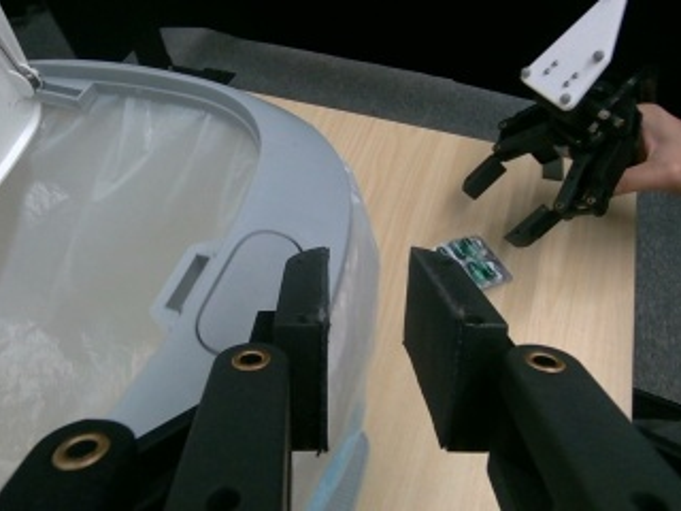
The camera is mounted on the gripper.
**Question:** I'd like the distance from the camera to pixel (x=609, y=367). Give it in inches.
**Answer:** 14.6 inches

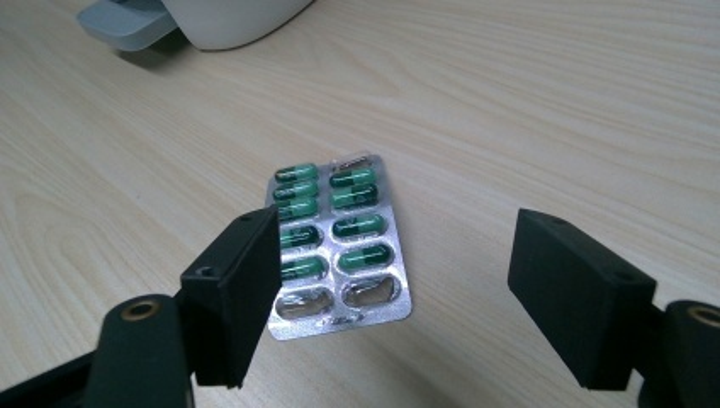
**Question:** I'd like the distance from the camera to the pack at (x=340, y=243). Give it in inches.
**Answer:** 5.8 inches

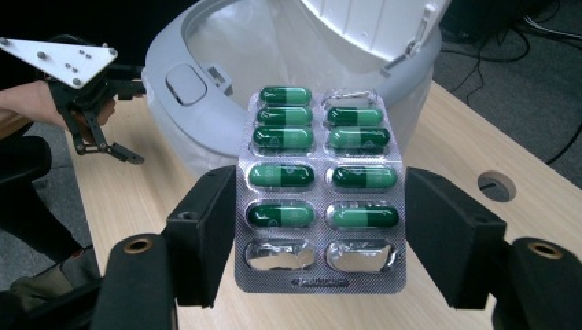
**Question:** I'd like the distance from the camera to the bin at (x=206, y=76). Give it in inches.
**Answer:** 7.9 inches

